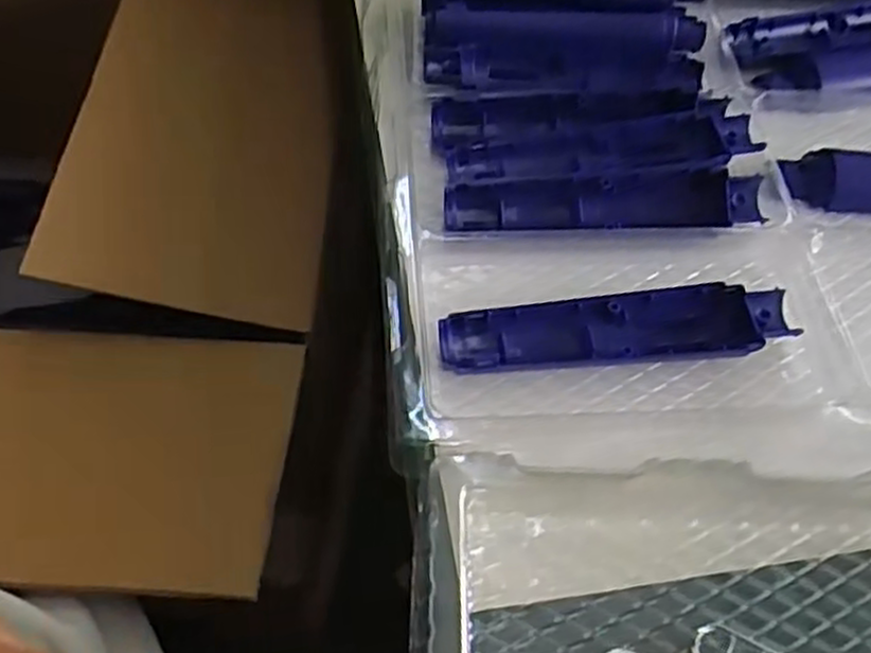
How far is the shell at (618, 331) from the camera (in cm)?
38.8
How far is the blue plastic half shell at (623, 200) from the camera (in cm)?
42.8
